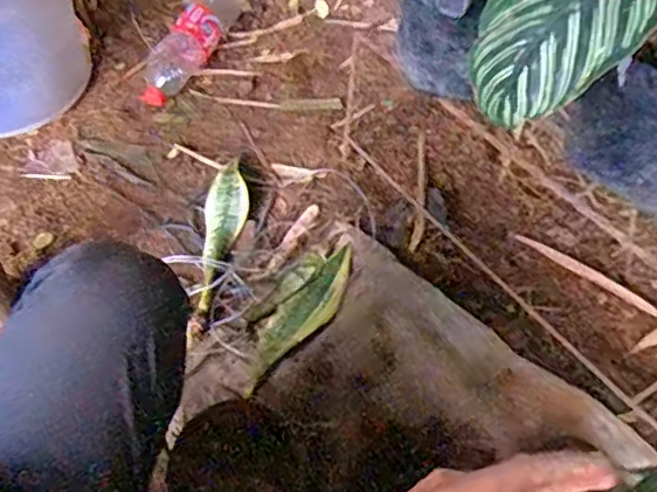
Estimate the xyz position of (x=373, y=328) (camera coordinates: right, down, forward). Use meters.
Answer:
(0.057, 0.108, 0.940)

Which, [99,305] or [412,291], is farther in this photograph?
[412,291]

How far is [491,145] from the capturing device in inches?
44.53

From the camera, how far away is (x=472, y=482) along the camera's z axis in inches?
15.97

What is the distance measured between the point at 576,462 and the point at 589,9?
1.033 ft

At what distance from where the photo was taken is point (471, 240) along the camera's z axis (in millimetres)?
1038

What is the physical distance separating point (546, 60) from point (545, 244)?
55.6 centimetres

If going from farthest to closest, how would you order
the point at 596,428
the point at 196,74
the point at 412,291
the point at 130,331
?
the point at 196,74
the point at 412,291
the point at 596,428
the point at 130,331

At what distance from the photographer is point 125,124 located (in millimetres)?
1123

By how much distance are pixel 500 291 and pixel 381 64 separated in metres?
0.494

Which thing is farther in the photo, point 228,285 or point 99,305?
point 228,285

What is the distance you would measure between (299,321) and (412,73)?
1.162 feet

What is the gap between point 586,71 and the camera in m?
0.512

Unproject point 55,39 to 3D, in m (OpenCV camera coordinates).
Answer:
(-0.432, -0.328, 1.042)

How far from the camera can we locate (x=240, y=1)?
126.9cm

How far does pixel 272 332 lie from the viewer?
3.022ft

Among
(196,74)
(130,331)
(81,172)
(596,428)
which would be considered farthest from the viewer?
(196,74)

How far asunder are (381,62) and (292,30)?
0.177 m

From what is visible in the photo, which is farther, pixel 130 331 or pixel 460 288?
pixel 460 288

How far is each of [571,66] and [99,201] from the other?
767 millimetres

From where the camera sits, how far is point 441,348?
37.02 inches

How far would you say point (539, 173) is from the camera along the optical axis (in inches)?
43.29

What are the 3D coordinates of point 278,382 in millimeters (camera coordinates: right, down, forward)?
(-63, 169, 877)
